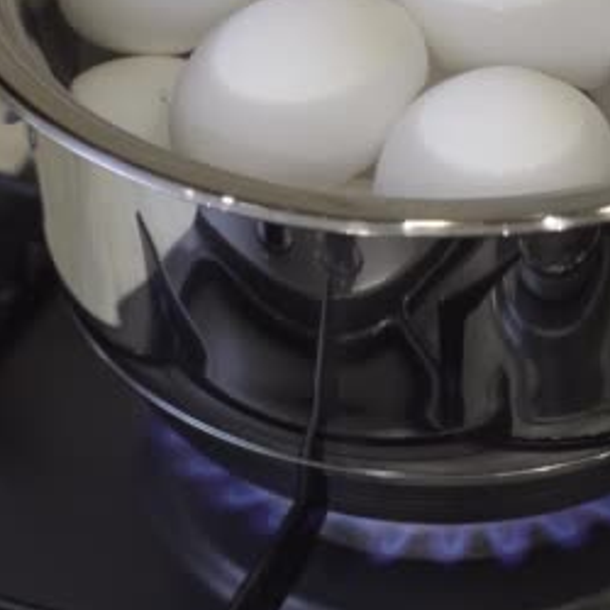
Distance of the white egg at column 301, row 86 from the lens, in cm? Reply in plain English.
The white egg at column 301, row 86 lies at roughly 63.1 cm from the camera.

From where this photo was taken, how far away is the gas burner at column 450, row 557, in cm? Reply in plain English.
Seen from the camera, the gas burner at column 450, row 557 lies at a depth of 70.6 cm.

